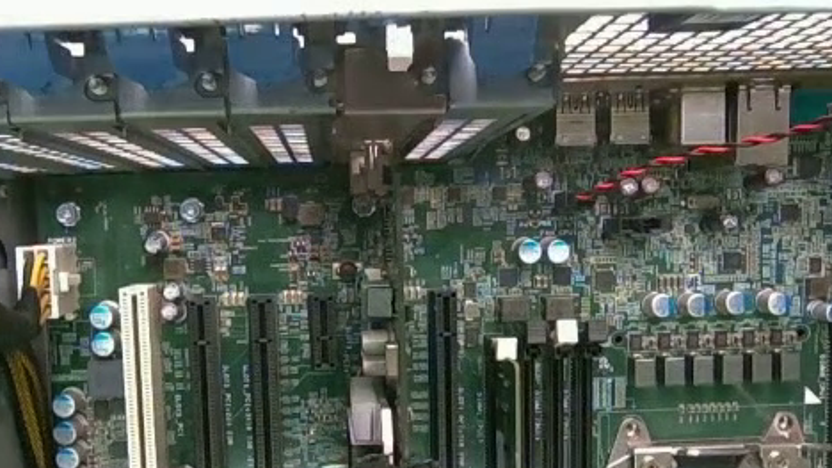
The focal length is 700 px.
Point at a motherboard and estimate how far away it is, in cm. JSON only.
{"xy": [596, 355], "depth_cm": 23.2}
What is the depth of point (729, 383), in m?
0.24
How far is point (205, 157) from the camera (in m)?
0.20
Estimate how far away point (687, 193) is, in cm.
24.3
